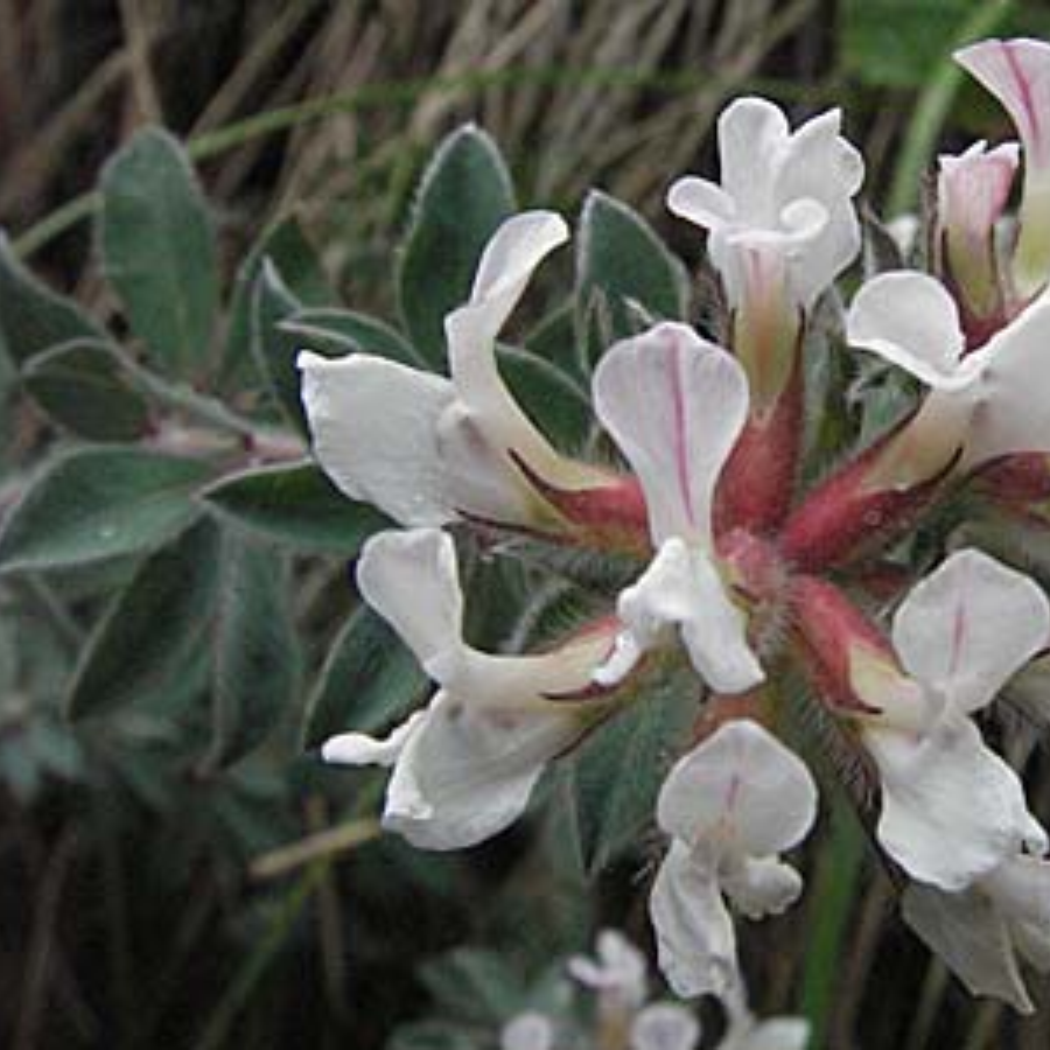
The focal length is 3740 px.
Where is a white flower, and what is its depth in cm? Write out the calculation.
Location: (677, 481)
Endpoints: (666, 323), (712, 687)
Size in pixels = sqrt((712 - 666)^2 + (687 - 323)^2) = 367 px
True size ≈ 1.4 cm
Distance from the camera = focal length * true size / size in pixels = 3740 * 1.4 / 367 = 14.3 cm
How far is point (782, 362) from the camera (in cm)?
15.2
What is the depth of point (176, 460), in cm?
20.1
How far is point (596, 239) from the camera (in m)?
0.18
